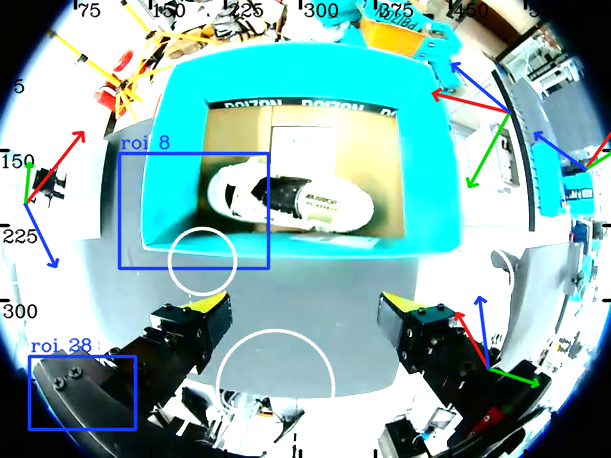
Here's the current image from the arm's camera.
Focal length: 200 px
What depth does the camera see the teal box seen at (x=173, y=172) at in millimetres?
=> 253mm
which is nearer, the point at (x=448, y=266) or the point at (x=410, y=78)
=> The point at (x=410, y=78)
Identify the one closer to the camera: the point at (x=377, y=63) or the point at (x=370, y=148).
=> The point at (x=377, y=63)
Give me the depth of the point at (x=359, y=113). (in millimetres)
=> 338mm
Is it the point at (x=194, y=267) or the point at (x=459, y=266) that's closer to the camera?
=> The point at (x=194, y=267)
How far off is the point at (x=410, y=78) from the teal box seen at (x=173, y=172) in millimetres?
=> 408mm
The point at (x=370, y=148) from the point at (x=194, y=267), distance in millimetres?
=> 409mm
